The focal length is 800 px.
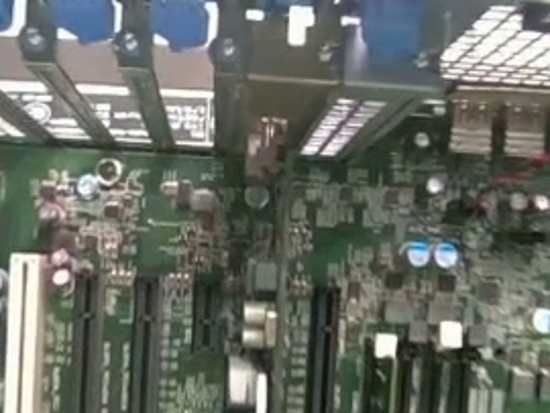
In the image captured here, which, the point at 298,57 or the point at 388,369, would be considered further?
the point at 388,369

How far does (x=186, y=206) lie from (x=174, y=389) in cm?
6.4

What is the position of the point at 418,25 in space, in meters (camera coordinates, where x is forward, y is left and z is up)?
(0.167, -0.028, 0.035)

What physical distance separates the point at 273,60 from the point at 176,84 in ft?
0.095

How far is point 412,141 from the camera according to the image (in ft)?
0.938

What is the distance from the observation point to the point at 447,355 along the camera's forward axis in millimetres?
277

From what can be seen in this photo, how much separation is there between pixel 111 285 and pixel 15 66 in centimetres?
11.1

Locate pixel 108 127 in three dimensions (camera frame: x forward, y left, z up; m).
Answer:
(0.247, 0.051, 0.024)

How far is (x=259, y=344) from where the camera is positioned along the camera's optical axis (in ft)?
0.727

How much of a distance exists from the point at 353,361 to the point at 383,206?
55 mm

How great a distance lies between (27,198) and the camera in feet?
0.908

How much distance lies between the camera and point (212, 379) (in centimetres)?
27.5

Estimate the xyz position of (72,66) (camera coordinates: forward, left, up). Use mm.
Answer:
(181, 45, 31)

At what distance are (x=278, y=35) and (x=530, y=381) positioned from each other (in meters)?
0.167

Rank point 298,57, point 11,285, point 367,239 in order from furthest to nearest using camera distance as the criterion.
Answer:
point 367,239
point 11,285
point 298,57

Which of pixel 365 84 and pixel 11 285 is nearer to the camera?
pixel 365 84

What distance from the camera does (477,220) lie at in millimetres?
286

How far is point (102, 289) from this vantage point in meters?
0.272

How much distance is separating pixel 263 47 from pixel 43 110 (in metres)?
0.081

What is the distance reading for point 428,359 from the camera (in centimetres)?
27.7

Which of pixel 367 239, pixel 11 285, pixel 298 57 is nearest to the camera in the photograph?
pixel 298 57

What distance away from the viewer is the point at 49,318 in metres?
0.271

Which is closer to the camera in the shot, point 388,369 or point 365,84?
point 365,84
